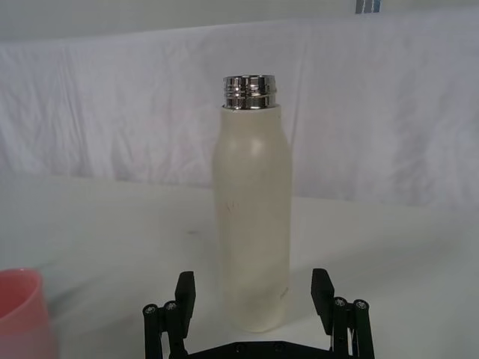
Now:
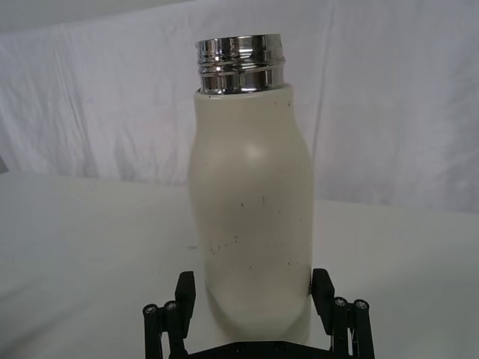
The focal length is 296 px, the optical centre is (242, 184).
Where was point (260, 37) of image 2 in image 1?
[263, 78]
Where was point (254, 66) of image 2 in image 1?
[259, 94]
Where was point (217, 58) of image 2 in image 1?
[237, 89]
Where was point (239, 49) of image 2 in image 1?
[251, 85]
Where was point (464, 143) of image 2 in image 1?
[406, 151]
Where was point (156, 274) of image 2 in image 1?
[163, 252]
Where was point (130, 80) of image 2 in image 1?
[130, 91]
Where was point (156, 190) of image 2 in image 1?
[152, 188]
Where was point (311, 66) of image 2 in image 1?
[288, 87]
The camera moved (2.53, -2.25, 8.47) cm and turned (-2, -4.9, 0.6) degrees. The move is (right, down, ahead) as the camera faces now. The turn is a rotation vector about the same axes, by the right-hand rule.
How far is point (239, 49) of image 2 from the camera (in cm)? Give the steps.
In image 1: (251, 85)
Lens distortion: small
With the camera's turn undone = (251, 85) rotated by (2, 4.9, -0.6) degrees = (276, 72)
Parallax in x = 276 - 239 = 37 px
Pixels from centre = 276 - 242 = 34 px
Depth = (focal length * move right - pixels from centre * move ahead) / parallax = (296 * 2.53 - 34 * 8.47) / 37 = (748.88 - 287.98) / 37 = 460.9 / 37 = 12.5 cm
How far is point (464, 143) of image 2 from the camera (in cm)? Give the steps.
In image 1: (406, 151)
Lens distortion: small
With the camera's turn undone = (406, 151) rotated by (2, 4.9, -0.6) degrees = (441, 136)
Parallax in x = 441 - 464 = -23 px
Pixels from centre = 441 - 242 = 199 px
Depth = (focal length * move right - pixels from centre * move ahead) / parallax = (296 * 2.53 - 199 * 8.47) / (-23) = (748.88 - 1685.53) / (-23) = -936.65 / (-23) = 40.7 cm
